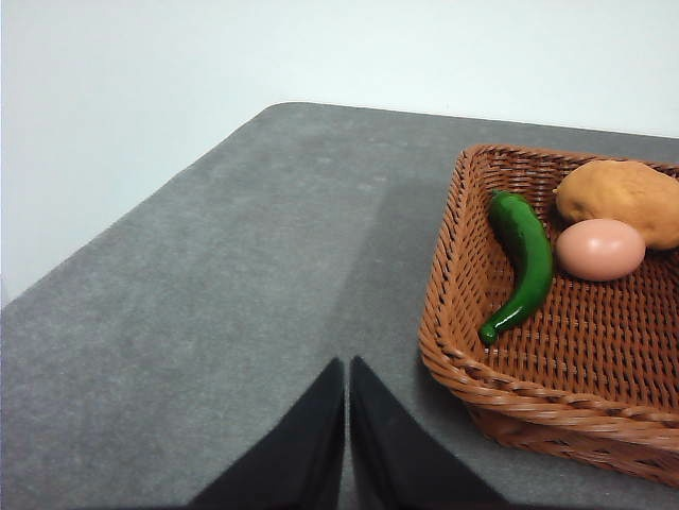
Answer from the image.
What's the camera depth reading for the orange-yellow fruit at (622, 200) (mm)? Digits only.

350

Give the depth of the wicker basket at (455, 319) relative to the camera. Use mm. Digits only.

247

What's the camera depth reading for the spot at pixel (445, 332) (mm)? Digits only.

219

